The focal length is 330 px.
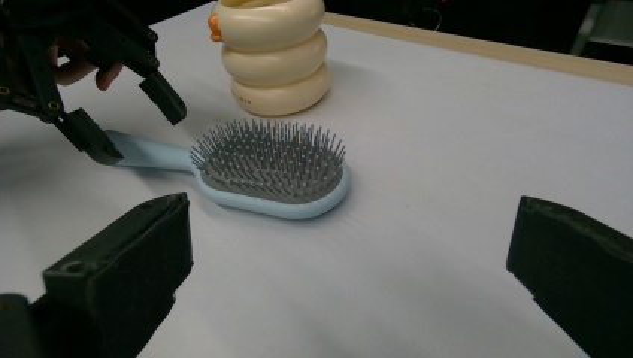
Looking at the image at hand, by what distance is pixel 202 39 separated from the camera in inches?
20.12

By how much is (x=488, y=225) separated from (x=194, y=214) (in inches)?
7.99

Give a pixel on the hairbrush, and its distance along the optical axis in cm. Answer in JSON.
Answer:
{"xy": [272, 169], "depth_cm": 22.6}

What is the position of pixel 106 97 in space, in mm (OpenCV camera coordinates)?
(-260, -101, 401)

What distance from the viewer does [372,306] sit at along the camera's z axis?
0.18 m

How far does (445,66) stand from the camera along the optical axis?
0.36 metres

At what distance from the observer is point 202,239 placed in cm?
22.3

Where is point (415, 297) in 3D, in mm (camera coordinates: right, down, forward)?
(54, 65, 177)

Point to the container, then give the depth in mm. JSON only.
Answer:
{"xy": [275, 57], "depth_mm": 276}

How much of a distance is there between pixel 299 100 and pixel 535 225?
25.3 centimetres

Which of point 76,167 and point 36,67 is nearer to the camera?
point 36,67

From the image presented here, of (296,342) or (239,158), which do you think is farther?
(239,158)

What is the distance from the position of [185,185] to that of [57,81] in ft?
0.43

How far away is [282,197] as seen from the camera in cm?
21.8

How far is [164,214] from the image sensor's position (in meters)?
0.07

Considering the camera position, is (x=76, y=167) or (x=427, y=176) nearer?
(x=427, y=176)

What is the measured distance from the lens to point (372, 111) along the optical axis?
1.026 feet

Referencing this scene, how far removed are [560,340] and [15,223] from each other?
372 mm

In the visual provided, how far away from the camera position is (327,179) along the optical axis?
0.731 ft
